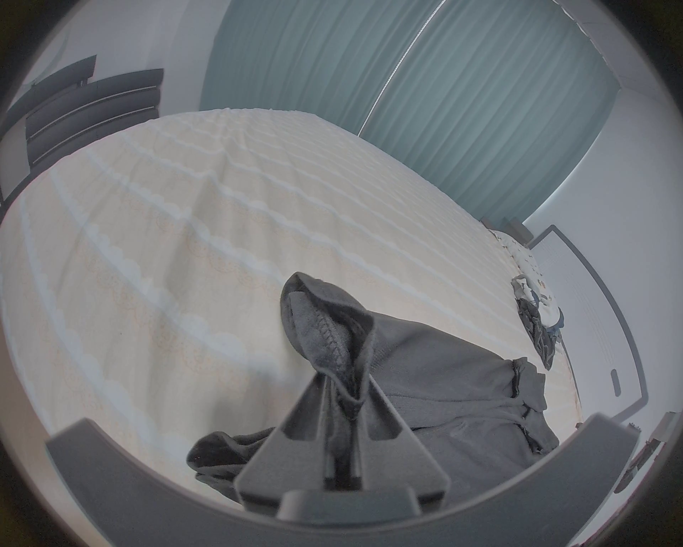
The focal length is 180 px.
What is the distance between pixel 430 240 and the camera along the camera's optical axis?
39.6 cm

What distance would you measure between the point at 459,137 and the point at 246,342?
1726mm

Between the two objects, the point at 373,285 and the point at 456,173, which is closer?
the point at 373,285

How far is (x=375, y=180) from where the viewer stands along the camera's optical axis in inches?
19.17

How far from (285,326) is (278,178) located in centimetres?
24.2

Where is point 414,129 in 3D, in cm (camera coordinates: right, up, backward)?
(54.8, 108.1, -110.8)

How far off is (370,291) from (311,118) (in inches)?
42.28

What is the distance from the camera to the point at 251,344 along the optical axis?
0.404 feet

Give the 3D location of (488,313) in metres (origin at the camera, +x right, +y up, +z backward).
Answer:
(0.325, -0.087, -0.334)

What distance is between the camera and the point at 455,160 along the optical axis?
1.177 meters

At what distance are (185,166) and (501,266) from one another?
1059mm

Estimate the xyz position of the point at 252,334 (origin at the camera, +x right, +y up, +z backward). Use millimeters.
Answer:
(-67, -46, -127)

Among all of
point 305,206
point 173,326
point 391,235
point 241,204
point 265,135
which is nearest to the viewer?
point 173,326

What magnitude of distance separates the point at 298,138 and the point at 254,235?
451 mm

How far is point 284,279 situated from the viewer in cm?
17.0

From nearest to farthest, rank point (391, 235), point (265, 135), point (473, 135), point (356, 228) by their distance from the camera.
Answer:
point (356, 228) < point (391, 235) < point (265, 135) < point (473, 135)

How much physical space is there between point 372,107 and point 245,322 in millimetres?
1608

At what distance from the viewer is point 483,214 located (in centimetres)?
139.4

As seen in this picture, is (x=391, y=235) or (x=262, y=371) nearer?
(x=262, y=371)

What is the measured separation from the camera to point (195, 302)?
119mm

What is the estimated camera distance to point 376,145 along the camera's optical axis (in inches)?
49.56

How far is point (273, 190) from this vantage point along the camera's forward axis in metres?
0.245

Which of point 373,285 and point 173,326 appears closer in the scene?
point 173,326
